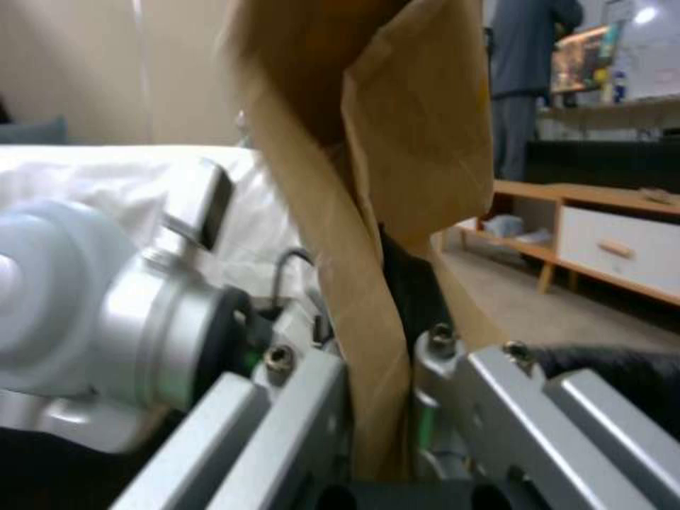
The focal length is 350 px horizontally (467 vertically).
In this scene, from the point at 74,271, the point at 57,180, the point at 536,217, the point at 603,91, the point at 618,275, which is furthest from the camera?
the point at 603,91

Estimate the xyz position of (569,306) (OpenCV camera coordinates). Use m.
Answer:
(1.039, 0.183, 1.545)

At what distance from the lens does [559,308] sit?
1534 mm

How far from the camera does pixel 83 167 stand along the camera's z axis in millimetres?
513

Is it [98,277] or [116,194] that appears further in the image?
[116,194]

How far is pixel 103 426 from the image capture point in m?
0.203

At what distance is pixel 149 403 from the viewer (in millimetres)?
200

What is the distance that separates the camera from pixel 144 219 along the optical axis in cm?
52.5

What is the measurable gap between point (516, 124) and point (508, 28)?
0.498 m

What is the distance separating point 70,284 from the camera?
0.651 ft

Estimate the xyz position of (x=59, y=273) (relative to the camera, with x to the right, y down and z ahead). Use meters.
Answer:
(-0.161, 0.009, 0.195)

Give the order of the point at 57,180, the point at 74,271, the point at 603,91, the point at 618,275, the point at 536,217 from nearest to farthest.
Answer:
1. the point at 74,271
2. the point at 57,180
3. the point at 618,275
4. the point at 536,217
5. the point at 603,91

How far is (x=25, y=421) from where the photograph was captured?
0.655 feet

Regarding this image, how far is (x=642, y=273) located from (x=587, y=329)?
0.236 m

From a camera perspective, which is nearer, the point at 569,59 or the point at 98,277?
the point at 98,277

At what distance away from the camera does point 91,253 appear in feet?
0.686

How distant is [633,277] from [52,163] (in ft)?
5.608

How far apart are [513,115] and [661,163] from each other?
1.074 meters

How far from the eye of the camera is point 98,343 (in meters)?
0.193

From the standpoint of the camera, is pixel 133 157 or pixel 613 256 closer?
pixel 133 157

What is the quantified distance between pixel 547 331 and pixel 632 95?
1.761 metres

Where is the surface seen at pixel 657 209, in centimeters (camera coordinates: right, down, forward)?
(111.0, -11.3, 119.7)

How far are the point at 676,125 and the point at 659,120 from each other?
0.089m
